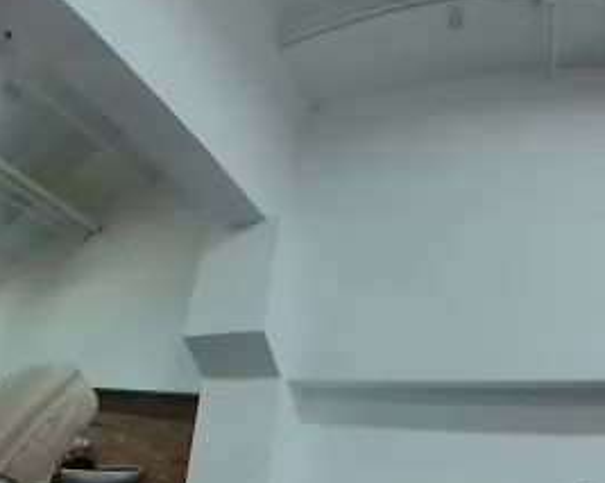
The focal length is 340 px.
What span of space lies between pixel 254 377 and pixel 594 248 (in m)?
1.401

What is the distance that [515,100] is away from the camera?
5.527ft

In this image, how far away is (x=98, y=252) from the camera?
2754 mm

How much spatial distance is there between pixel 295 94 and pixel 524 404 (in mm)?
2050

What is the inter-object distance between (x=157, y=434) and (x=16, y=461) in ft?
5.974

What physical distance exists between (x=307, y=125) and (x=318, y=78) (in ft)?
0.986

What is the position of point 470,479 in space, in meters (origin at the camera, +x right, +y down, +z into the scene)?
(0.600, 0.765, 0.905)

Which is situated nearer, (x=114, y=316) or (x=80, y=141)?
(x=114, y=316)

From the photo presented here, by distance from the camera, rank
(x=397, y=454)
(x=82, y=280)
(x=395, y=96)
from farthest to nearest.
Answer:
(x=82, y=280)
(x=395, y=96)
(x=397, y=454)

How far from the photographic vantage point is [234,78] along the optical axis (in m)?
1.564

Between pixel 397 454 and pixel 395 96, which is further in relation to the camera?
pixel 395 96

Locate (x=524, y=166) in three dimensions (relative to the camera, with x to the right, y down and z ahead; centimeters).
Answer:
(94.6, -37.5, 141.6)

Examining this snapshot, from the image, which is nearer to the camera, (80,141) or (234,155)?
(234,155)

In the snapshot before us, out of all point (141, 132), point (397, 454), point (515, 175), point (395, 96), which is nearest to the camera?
point (397, 454)

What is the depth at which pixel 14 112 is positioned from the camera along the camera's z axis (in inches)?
95.54

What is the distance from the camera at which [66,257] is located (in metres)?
3.092

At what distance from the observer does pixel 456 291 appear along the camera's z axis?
46.99 inches

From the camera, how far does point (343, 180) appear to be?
1.797m

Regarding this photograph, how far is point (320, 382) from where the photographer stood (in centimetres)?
120.6

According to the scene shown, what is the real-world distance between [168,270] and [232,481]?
1.412m

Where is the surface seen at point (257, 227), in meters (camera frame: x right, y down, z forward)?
(-0.200, -0.064, 1.565)

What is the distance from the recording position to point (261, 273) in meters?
1.385

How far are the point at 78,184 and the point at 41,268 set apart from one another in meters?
1.144
